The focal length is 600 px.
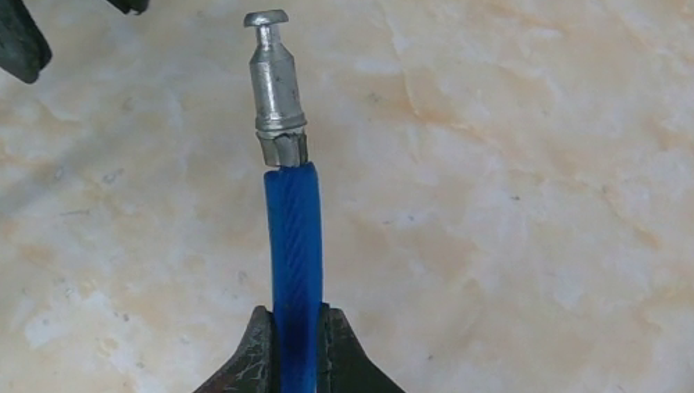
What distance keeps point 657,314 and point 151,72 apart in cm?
27.4

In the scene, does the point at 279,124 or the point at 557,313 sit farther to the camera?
the point at 557,313

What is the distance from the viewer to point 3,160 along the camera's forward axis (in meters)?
0.279

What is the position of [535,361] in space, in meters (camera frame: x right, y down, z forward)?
(0.086, 0.076, 0.274)

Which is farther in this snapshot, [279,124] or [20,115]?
[20,115]

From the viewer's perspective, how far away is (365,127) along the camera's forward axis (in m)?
0.305

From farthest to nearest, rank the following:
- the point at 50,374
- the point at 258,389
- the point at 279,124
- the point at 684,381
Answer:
the point at 684,381 → the point at 50,374 → the point at 279,124 → the point at 258,389

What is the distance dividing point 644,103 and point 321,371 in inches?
11.43

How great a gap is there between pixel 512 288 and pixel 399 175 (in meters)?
0.076

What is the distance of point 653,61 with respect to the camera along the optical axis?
338 millimetres

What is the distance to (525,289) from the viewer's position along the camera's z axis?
0.285m

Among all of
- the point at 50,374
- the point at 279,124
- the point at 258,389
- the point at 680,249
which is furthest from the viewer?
the point at 680,249

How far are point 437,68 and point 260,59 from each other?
8.04 inches

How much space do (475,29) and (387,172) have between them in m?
0.098

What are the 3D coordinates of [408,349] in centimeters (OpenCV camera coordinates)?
(2.8, 6.9, 27.0)

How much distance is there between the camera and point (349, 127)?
0.304m

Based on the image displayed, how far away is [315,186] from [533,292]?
0.594ft

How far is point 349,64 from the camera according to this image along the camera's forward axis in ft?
1.037

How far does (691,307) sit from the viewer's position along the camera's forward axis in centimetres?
29.1

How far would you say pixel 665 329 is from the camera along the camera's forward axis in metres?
0.286

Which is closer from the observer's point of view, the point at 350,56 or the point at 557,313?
the point at 557,313

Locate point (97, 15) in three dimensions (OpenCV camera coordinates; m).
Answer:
(-0.129, -0.093, 0.310)

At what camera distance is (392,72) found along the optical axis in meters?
0.317
